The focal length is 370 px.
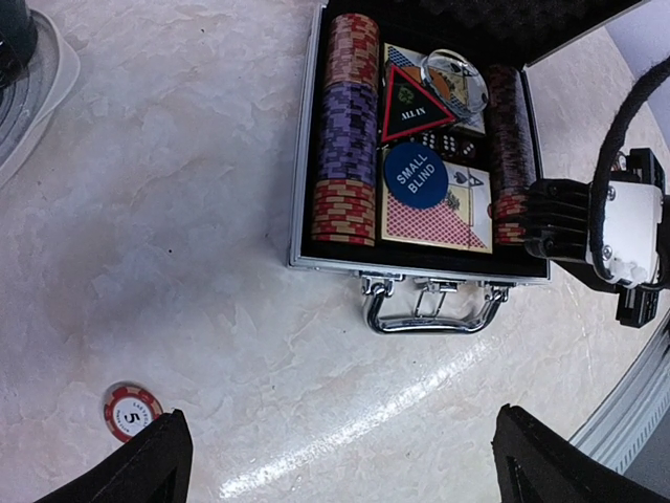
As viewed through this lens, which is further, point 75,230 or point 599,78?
point 599,78

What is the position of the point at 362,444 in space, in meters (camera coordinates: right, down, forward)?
(0.019, 0.135, 0.235)

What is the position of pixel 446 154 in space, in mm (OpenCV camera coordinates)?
(84, -74, 268)

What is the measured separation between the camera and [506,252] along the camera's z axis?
10.29 inches

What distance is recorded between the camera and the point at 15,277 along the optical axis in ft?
0.612

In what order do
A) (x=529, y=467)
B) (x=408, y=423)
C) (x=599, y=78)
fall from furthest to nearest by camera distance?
(x=599, y=78) > (x=408, y=423) > (x=529, y=467)

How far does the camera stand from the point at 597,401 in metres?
0.303

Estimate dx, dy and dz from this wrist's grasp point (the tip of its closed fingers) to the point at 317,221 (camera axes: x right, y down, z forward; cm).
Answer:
(-1.2, -6.8, 12.0)

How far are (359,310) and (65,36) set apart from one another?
0.333 m

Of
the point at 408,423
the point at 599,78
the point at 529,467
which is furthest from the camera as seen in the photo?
the point at 599,78

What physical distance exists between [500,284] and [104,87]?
1.079ft

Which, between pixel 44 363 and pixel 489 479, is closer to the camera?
pixel 44 363

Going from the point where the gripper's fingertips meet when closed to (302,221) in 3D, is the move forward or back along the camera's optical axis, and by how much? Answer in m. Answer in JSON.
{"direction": "forward", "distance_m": 0.120}

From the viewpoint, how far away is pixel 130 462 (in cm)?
6.4

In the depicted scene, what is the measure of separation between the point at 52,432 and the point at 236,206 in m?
0.206

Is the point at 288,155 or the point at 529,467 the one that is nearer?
the point at 529,467

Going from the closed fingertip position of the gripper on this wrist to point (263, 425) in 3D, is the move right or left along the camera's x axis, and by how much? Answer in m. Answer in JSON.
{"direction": "left", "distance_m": 0.049}

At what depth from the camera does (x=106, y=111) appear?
0.221 meters

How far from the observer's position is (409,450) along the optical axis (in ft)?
0.796

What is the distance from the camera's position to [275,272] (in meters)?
0.238

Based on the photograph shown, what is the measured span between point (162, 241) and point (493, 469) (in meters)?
0.315

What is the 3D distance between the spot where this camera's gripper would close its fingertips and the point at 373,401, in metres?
0.158

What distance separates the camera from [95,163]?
214mm

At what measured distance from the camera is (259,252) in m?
0.237

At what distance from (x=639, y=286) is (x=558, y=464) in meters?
0.151

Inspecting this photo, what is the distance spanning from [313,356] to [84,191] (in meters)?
0.193

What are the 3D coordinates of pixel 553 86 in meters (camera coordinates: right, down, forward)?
(0.256, -0.195, 0.355)
